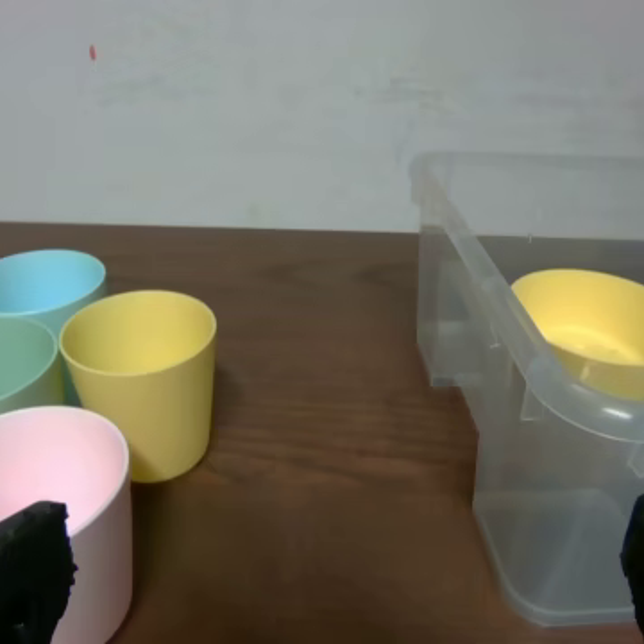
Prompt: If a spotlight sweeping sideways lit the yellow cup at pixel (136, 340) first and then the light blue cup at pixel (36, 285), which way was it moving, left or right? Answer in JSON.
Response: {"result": "left"}

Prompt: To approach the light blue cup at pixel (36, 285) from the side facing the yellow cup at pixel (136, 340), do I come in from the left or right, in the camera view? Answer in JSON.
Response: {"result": "right"}

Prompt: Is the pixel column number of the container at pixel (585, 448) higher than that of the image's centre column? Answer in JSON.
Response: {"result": "yes"}

